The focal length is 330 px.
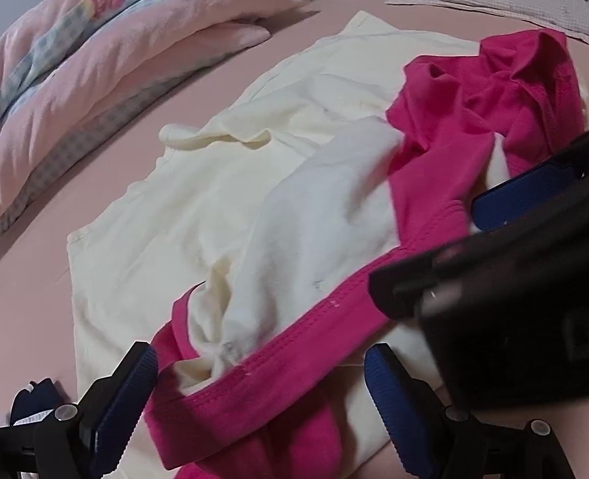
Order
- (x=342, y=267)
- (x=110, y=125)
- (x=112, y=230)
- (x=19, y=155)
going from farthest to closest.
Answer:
(x=110, y=125), (x=19, y=155), (x=112, y=230), (x=342, y=267)

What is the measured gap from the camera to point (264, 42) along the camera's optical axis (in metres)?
0.514

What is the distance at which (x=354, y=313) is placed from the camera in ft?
0.400

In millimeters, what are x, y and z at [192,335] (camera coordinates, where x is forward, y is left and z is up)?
(144, 48, -45)

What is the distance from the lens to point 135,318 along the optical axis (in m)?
0.239

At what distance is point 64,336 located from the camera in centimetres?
27.4

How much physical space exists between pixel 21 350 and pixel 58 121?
15.62 inches

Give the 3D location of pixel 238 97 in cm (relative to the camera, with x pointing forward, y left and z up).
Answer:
(41.0, 7.3, 19.5)

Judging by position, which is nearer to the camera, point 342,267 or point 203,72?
point 342,267

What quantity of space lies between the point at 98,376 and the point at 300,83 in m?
0.343

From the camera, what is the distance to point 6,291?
411 millimetres

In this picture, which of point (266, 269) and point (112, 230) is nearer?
point (266, 269)

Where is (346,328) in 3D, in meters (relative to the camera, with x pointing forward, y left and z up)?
(0.120, -0.020, -0.034)

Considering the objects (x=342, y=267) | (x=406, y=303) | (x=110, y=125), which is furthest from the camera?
(x=110, y=125)

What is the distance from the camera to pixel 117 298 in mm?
263

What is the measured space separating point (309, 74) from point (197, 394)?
361 mm

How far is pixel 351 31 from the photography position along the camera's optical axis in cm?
38.2

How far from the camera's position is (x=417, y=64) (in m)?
0.181

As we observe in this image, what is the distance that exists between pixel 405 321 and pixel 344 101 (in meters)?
0.231

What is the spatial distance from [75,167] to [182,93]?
295 mm

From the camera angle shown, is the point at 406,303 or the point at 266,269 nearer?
the point at 406,303

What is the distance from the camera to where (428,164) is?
16.1 centimetres

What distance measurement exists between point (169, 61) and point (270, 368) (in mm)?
575
